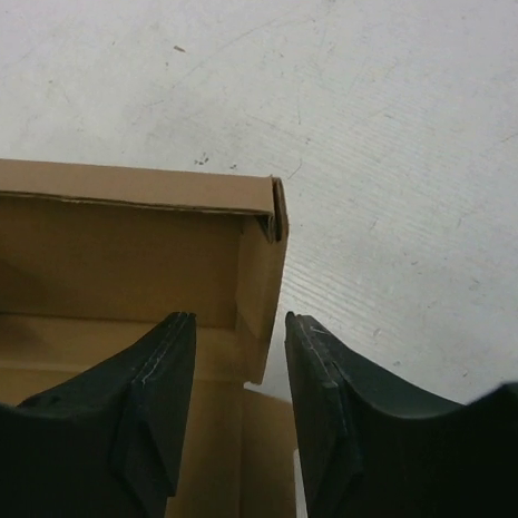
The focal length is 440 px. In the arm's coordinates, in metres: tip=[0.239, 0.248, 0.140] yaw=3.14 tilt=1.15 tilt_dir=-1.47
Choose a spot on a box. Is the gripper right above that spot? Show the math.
Box: at (59, 261)
Spot straight below the gripper: (241, 309)
Error right in the picture ≈ -0.062 m
Error up in the picture ≈ 0.016 m
Picture right, in the arm's axes = (cos(yaw), sin(yaw)) = (cos(3.14), sin(3.14)) = (-1.000, 0.002)
Picture up, in the arm's axes = (-sin(yaw), cos(yaw)) = (-0.002, -1.000)
Move = error right × picture right + error up × picture up = -0.062 × (-1.000, 0.002) + 0.016 × (-0.002, -1.000) = (0.062, -0.016) m
New position = tip + move = (0.239, 0.248) + (0.062, -0.016) = (0.301, 0.232) m
Length of the move = √(0.062² + (-0.016)²) = 0.064 m
Lined up (within 0.02 m)? 0.064 ≥ 0.02, so no
